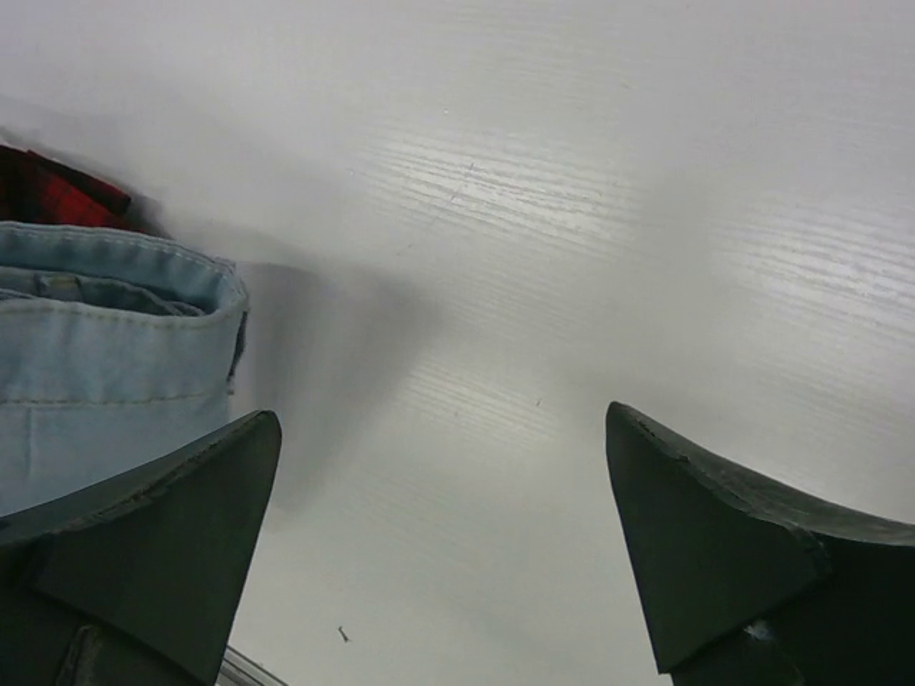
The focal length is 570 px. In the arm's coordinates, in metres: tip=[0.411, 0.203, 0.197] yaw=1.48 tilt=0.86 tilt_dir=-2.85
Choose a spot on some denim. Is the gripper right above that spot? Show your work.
Denim: at (100, 358)
Where the gripper would land: (575, 356)
Gap right in the image ≈ -0.166 m
Gap up in the image ≈ 0.010 m
Image right, in the arm's axes = (cos(yaw), sin(yaw)) = (cos(1.48), sin(1.48)) = (0.091, 0.996)
Image up, in the arm's axes = (-sin(yaw), cos(yaw)) = (-0.996, 0.091)
Move = gap right * image right + gap up * image up = -0.166 * (0.091, 0.996) + 0.010 * (-0.996, 0.091) = (-0.025, -0.164) m
Goal = tip + move = (0.411, 0.203) + (-0.025, -0.164) = (0.386, 0.039) m
Distance to move = sqrt((-0.025)^2 + (-0.164)^2) = 0.166 m
Lined up (within 0.02 m)? 0.166 >= 0.02, so no
